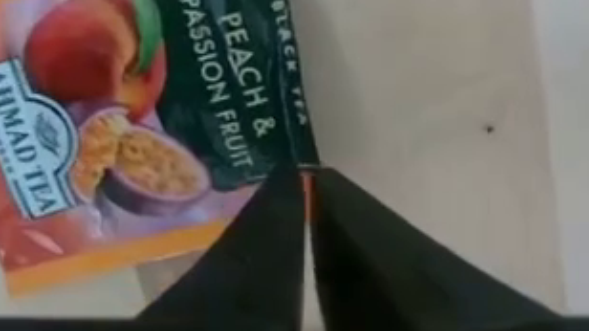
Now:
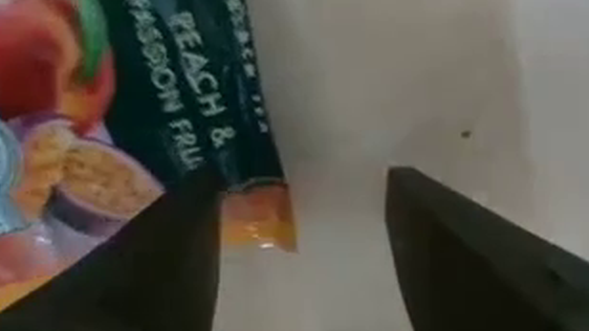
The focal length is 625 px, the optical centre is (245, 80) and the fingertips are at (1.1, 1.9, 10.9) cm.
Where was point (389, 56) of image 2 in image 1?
[419, 56]
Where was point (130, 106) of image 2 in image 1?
[180, 96]
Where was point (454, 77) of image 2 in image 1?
[478, 77]
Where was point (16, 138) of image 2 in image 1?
[75, 124]
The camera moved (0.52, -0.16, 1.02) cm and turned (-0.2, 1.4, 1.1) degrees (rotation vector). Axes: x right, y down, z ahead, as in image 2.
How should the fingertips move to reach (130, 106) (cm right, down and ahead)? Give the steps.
Match in image 1: (180, 96)
Lens distortion: small
Corrected for the turn = (180, 96) rotated by (0.2, -1.4, -1.1) degrees = (165, 95)
Parallax in x = 165 − 130 = 35 px
Pixels from centre = 165 − 245 = -80 px
Depth = (focal length × move right − pixels from centre × move ahead) / parallax = (625 × 0.52 − (-80) × 1.02) / 35 = (325 − (-81.6)) / 35 = 406.6 / 35 = 11.6 cm
Right of the camera = (x − centre x) × depth / focal length = (130 − 245) × 11.6 / 625 = -2.1 cm
Down from the camera = (y − centre y) × depth / focal length = (106 − 80) × 11.6 / 625 = 0.5 cm
From the fingertips = (right, down, depth) − fingertips = (-2.1, 0.5, 11.6) − (1.1, 1.9, 10.9) = (-3.2, -1.4, 0.7) cm
Is that point where the fingertips would close? maybe
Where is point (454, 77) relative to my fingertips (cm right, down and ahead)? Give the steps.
Match in image 1: (478, 77)
Lens distortion: small
Corrected for the turn = (478, 77) rotated by (0.2, -1.4, -1.1) degrees = (461, 71)
Parallax in x = 461 − 454 = 7 px, too small to triangulate
Estimated depth ≈ 10.9 cm
Right of the camera = (x − centre x) × depth / focal length = (454 − 245) × 10.9 / 625 = 3.6 cm
Down from the camera = (y − centre y) × depth / focal length = (77 − 80) × 10.9 / 625 = -0.1 cm
From the fingertips = (right, down, depth) − fingertips = (3.6, -0.1, 10.9) − (1.1, 1.9, 10.9) = (2.5, -2.0, 0.0) cm
Is that point where the fingertips would close? maybe
